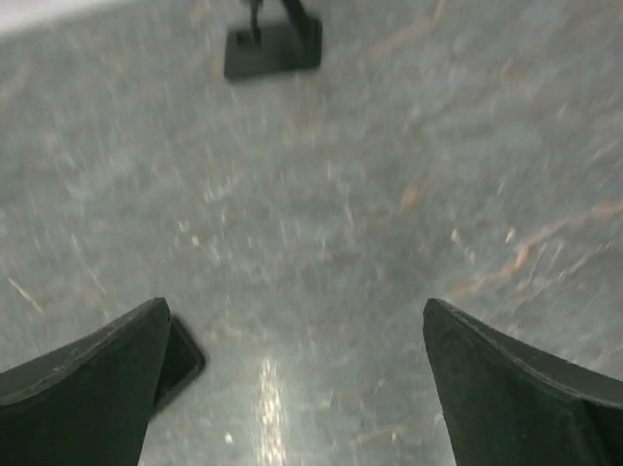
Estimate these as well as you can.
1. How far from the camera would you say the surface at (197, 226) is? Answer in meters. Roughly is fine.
0.49
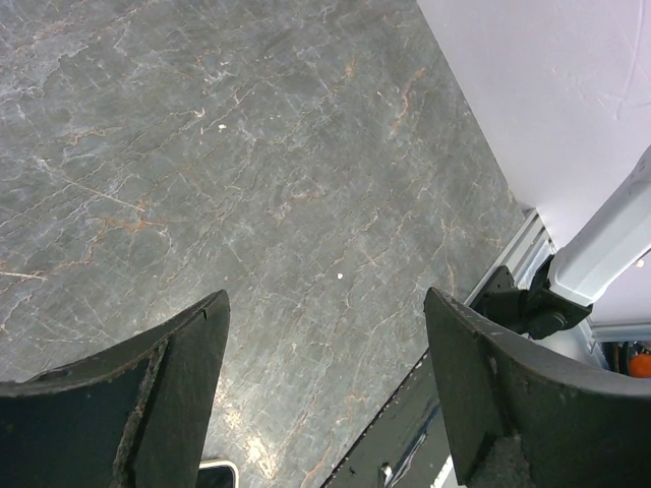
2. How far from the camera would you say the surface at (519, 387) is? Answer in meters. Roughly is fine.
0.07
